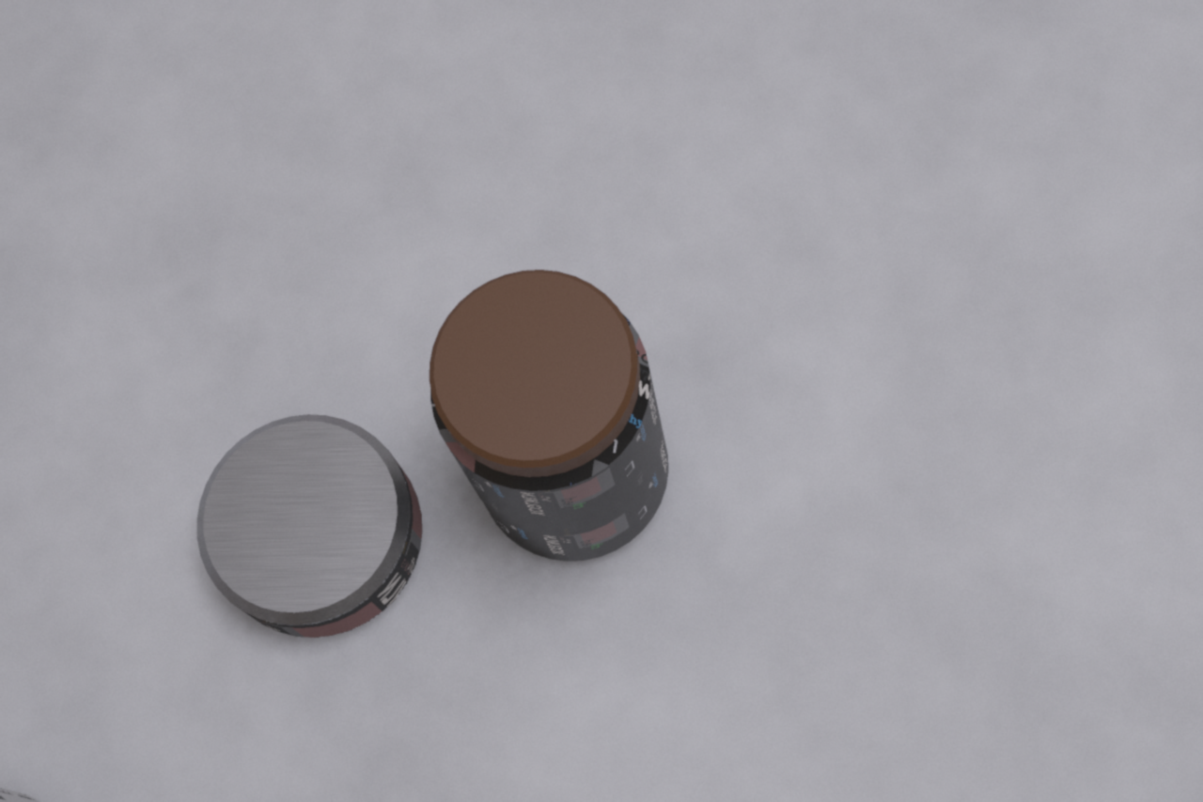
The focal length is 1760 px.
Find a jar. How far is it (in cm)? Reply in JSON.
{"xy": [551, 413], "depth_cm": 58.4}
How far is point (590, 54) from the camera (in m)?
0.774
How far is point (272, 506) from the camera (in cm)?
68.5
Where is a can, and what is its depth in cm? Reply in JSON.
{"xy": [309, 526], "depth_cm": 68.1}
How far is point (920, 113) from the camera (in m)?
0.750
